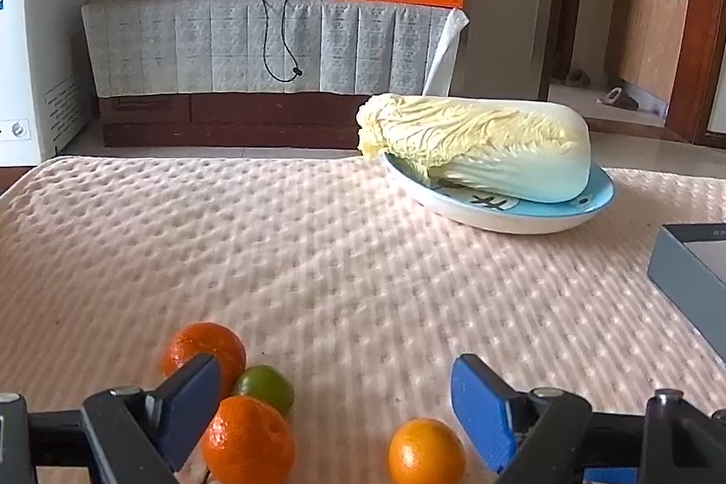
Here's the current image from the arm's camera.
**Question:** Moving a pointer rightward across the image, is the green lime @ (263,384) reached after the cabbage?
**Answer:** No.

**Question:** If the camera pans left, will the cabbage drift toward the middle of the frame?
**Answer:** No.

